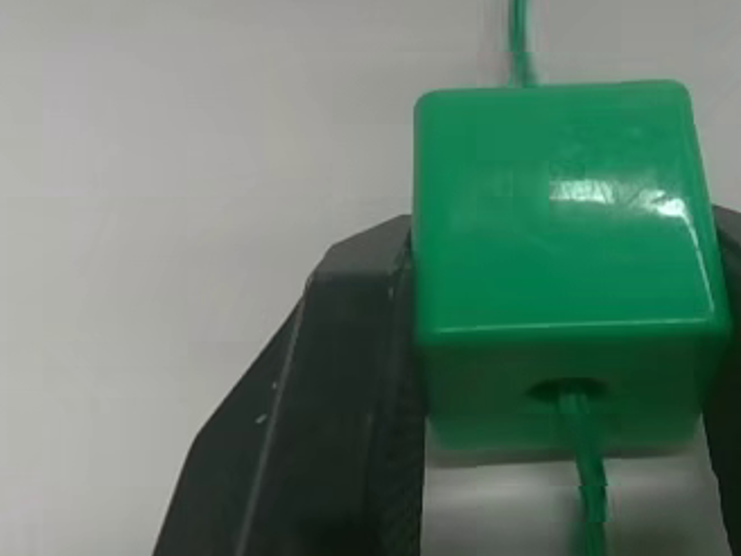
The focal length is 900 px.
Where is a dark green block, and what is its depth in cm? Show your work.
Position in the image: (568, 263)
Opposite edges: (418, 277), (721, 264)
Apparent size = sqrt((721 - 418)^2 + (277 - 264)^2) = 303 px
Physical size: about 2.6 cm
Depth = focal length * physical size / apparent size = 900 * 2.6 / 303 = 7.7 cm
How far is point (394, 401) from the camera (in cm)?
6.6
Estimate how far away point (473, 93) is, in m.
0.091
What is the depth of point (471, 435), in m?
0.091
